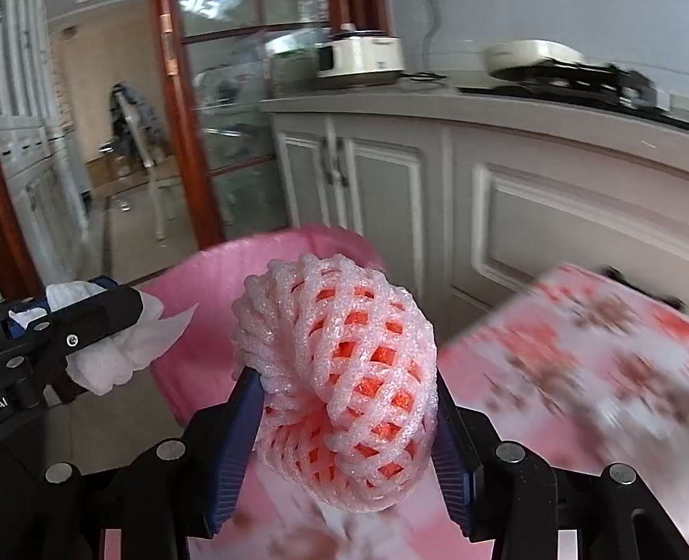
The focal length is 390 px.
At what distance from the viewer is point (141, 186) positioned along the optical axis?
13.630ft

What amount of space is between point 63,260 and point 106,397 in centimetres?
108.2

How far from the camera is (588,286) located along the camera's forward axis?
0.41 meters

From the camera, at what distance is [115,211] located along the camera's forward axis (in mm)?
3373

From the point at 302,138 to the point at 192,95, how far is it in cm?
46.4

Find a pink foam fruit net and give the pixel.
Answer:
(337, 383)

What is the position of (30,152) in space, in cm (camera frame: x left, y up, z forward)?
(161.9, 66.4, 145.1)

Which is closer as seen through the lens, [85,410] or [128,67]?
[85,410]

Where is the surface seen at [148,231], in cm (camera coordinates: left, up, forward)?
(146.8, 36.7, 265.3)

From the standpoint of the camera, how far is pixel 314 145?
1006mm

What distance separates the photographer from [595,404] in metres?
0.27

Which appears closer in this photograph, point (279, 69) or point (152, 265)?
point (279, 69)

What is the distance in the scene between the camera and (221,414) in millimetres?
92

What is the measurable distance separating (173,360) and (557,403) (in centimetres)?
30.8

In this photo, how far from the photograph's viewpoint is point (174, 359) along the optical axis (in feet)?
0.89

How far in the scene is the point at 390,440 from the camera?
0.276ft

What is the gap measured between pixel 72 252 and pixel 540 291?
101.83 inches

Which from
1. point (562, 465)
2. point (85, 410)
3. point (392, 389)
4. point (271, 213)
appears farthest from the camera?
point (271, 213)
